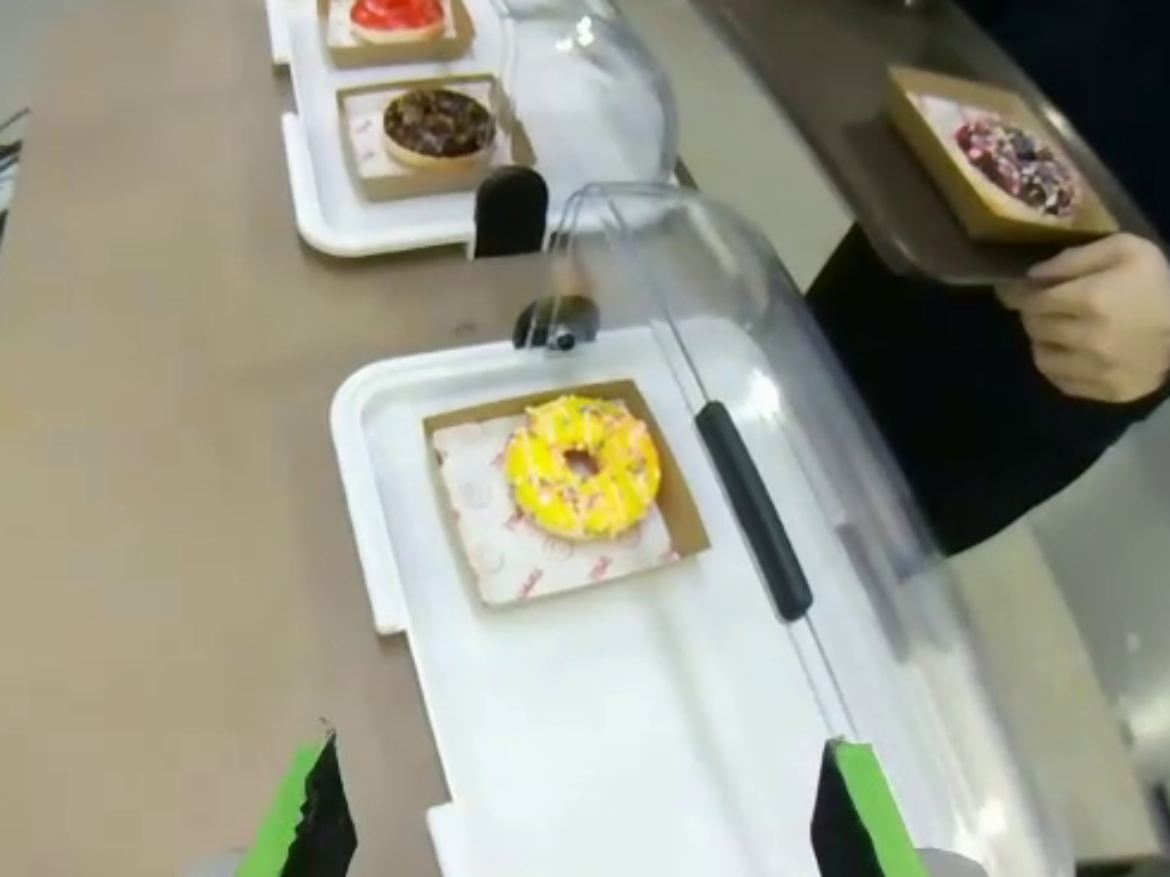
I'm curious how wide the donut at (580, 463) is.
It measures about 9.4 centimeters.
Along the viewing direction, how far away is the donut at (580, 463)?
It's 53.3 centimeters away.
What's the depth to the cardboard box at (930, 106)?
About 48.7 centimeters.
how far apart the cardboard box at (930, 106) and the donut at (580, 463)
Approximately 33.5 centimeters.
